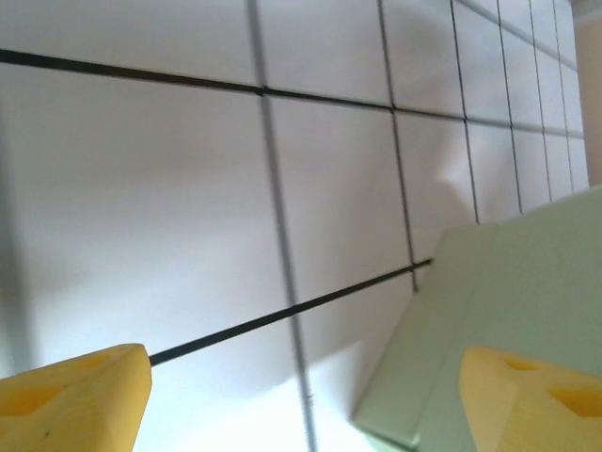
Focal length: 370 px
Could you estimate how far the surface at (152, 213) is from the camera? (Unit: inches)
Looks like 5 in.
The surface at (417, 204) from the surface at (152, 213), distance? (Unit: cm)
Roughly 17 cm in a straight line.
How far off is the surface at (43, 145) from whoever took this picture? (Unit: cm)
Maybe 11 cm.
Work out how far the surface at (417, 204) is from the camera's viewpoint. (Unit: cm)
That's 24 cm.
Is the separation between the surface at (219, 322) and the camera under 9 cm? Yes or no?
no
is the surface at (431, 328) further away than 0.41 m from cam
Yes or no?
no
